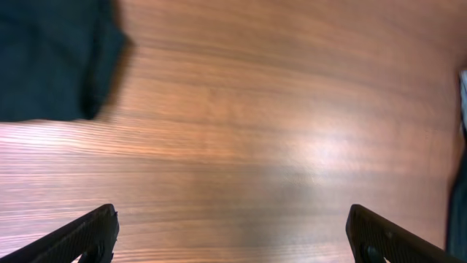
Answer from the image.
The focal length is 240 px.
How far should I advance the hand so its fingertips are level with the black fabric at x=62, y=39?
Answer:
19.3cm.
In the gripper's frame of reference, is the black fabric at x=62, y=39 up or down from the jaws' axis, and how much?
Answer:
Up: 5.1cm.
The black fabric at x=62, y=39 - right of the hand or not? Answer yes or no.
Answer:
No.
